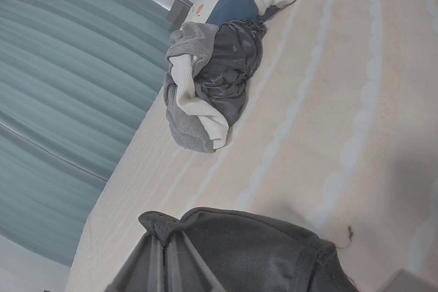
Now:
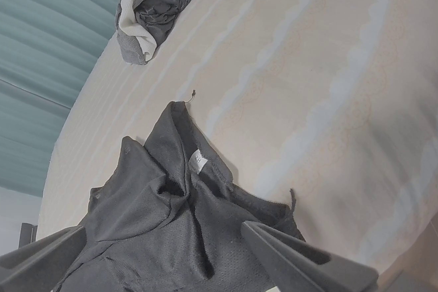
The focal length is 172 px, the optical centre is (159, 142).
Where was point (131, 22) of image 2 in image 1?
[190, 96]
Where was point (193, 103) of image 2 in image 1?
[353, 254]
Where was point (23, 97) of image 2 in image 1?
[59, 165]
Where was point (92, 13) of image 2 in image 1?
[129, 86]
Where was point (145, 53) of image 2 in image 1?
[214, 139]
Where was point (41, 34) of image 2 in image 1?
[79, 105]
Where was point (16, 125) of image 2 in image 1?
[50, 192]
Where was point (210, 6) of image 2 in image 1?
[305, 68]
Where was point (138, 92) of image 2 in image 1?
[212, 200]
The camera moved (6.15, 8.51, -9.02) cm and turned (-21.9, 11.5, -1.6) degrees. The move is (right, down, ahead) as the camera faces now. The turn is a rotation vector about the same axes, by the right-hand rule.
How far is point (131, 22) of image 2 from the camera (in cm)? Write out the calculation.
Same point in image 1: (190, 96)
Lens distortion: too large to triangulate
Depth by eye: about 30.2 cm
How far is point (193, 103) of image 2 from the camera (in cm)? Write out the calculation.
Same point in image 1: (353, 254)
Lens distortion: too large to triangulate
Depth by eye: about 19.0 cm
